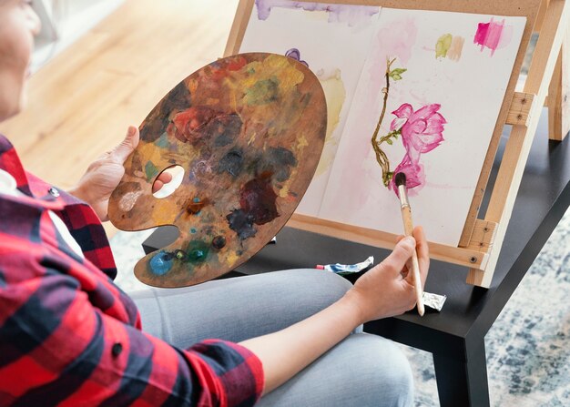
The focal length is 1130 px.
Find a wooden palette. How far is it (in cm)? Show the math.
Pixel: (224, 164)
Edge pixels: (142, 280), (295, 62)
Apparent size = √((295 - 142)² + (280 - 62)²) = 266 px
Physical size ≈ 37.3 cm
Depth = focal length × physical size / apparent size = 1130 × 37.3 / 266 = 158.5 cm
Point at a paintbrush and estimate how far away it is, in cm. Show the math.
Pixel: (410, 232)
Edge pixels: (399, 172), (422, 314)
Apparent size = √((422 - 399)² + (314 - 172)²) = 144 px
Physical size ≈ 19.5 cm
Depth = focal length × physical size / apparent size = 1130 × 19.5 / 144 = 153.0 cm
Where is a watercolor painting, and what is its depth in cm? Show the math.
Pixel: (422, 121)
Edge pixels: (374, 228), (469, 14)
Apparent size = √((469 - 374)² + (228 - 14)²) = 234 px
Physical size ≈ 33.7 cm
Depth = focal length × physical size / apparent size = 1130 × 33.7 / 234 = 162.7 cm
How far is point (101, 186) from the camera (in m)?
1.60
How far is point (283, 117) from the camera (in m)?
1.56
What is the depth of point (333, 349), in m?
1.41
